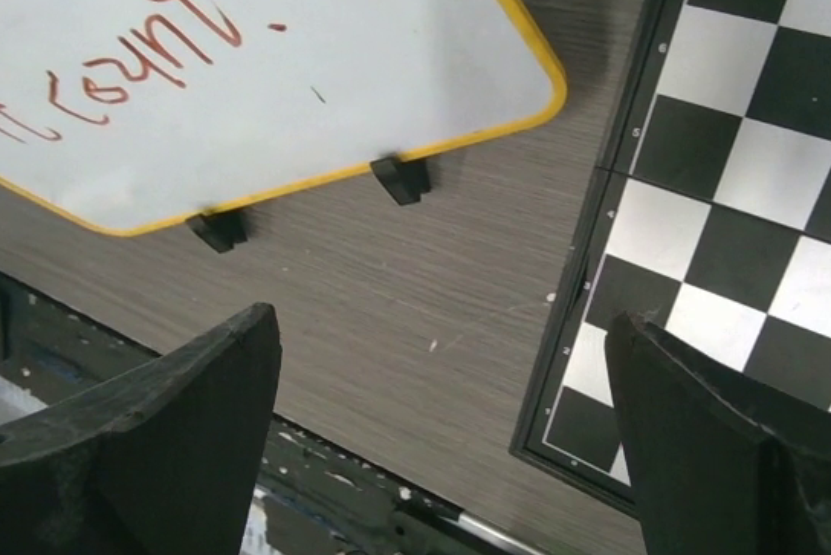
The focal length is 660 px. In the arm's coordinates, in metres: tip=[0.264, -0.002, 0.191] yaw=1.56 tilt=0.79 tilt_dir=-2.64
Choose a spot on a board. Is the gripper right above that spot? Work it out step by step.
Board: pixel (159, 42)
Where the gripper would land: (610, 219)
Gap right in the picture ≈ -0.175 m
Gap up in the picture ≈ 0.076 m
Picture right, in the arm's axes = (cos(yaw), sin(yaw)) = (cos(1.56), sin(1.56)) = (0.011, 1.000)
Picture up, in the arm's axes = (-sin(yaw), cos(yaw)) = (-1.000, 0.011)
Move = gap right × picture right + gap up × picture up = -0.175 × (0.011, 1.000) + 0.076 × (-1.000, 0.011) = (-0.078, -0.174) m
New position = tip + move = (0.264, -0.002) + (-0.078, -0.174) = (0.186, -0.176) m
Distance to move = √((-0.078)² + (-0.174)²) = 0.191 m
Lined up (within 0.02 m)? 0.191 ≥ 0.02, so no
